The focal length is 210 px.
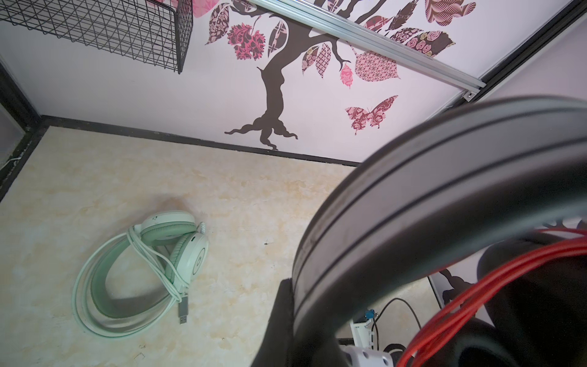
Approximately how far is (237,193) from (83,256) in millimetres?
334

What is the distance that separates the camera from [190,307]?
43.1cm

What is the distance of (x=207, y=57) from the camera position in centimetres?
48.9

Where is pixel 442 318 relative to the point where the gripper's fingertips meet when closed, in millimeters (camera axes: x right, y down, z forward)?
(92, 33, 34)

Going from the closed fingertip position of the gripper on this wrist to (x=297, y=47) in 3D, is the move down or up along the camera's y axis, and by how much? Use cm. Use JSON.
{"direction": "up", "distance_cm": 34.4}

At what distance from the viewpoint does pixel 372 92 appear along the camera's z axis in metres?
0.66

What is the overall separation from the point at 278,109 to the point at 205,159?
0.878 feet

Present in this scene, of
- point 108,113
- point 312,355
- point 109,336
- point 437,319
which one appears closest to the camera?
point 312,355

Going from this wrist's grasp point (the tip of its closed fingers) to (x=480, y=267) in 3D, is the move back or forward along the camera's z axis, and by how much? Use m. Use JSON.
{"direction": "forward", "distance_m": 0.032}

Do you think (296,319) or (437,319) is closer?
(296,319)

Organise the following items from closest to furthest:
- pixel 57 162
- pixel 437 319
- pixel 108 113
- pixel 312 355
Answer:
pixel 312 355 < pixel 437 319 < pixel 57 162 < pixel 108 113

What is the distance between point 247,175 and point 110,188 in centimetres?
33.1

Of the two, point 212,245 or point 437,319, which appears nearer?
point 437,319

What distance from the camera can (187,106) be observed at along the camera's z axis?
58.2 cm

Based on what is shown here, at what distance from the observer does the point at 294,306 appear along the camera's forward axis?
0.07 meters

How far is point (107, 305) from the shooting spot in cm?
36.8

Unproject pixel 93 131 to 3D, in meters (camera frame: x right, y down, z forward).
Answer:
(-0.536, -0.105, 0.540)

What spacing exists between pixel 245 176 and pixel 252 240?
0.635 ft

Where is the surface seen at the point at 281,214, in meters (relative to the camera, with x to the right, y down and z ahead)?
(-0.047, 0.114, 0.623)

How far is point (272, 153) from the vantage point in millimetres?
758

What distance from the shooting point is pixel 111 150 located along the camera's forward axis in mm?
531

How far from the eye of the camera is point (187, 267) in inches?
15.31

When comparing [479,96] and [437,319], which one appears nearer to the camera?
[437,319]

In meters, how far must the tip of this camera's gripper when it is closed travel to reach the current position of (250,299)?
0.46

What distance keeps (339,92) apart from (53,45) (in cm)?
66.8

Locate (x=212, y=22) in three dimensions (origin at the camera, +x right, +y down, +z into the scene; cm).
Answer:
(-17.8, -30.2, 43.5)

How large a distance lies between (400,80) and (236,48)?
0.49 m
